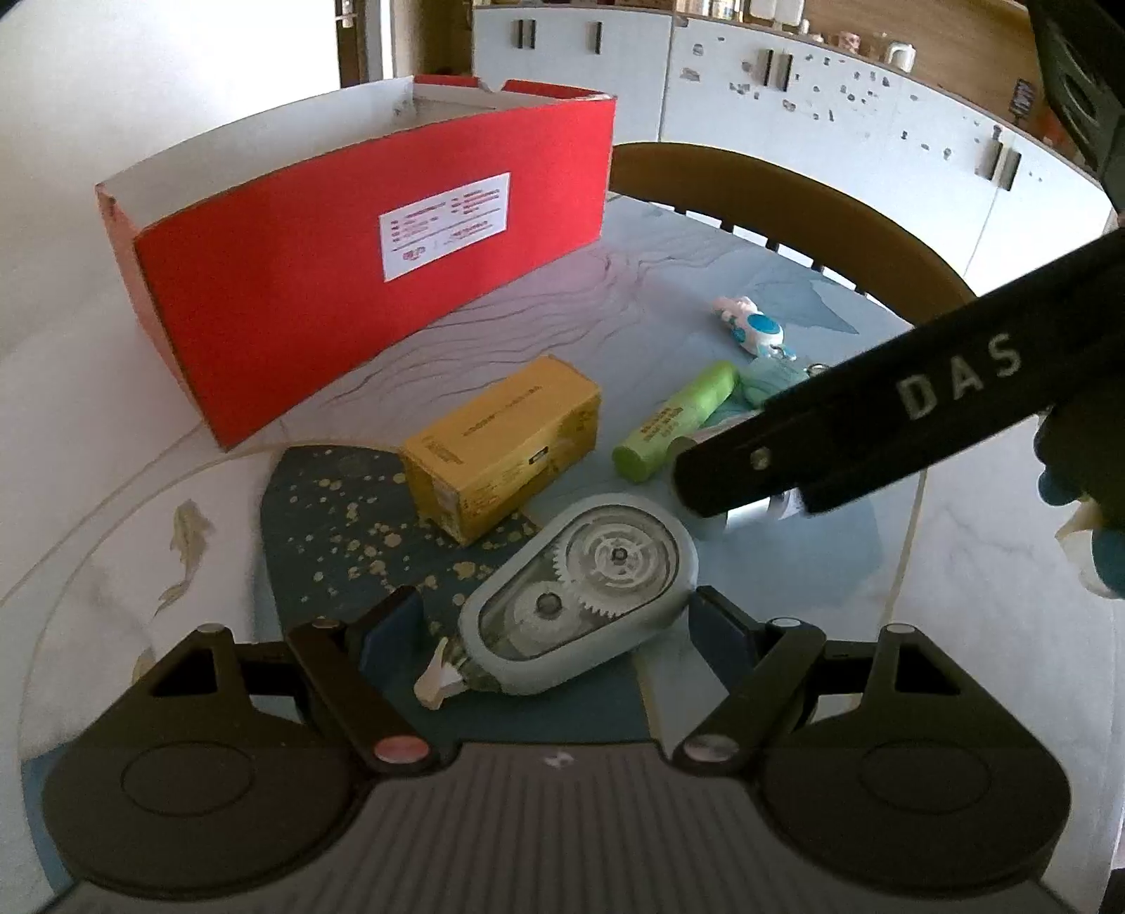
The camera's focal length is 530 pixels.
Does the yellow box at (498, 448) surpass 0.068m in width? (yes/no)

no

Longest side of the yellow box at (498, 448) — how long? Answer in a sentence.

My estimate is 0.078m.

